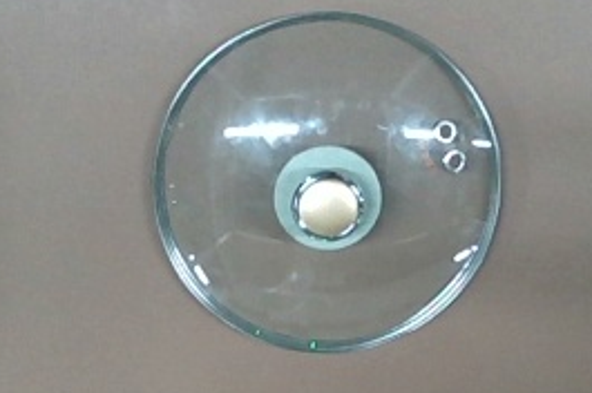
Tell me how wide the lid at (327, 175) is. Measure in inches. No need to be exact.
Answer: 9 inches
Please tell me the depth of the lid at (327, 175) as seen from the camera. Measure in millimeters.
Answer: 555 millimeters
